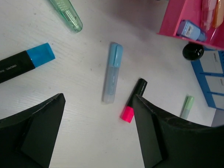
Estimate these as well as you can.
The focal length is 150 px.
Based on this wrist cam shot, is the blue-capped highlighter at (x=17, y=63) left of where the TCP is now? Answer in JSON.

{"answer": true}

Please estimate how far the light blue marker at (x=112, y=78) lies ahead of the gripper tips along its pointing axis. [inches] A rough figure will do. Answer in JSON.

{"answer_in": 4}

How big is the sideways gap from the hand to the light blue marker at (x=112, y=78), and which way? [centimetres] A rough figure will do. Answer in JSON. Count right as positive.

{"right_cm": 2}

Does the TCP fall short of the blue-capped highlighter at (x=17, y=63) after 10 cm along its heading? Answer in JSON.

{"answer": false}

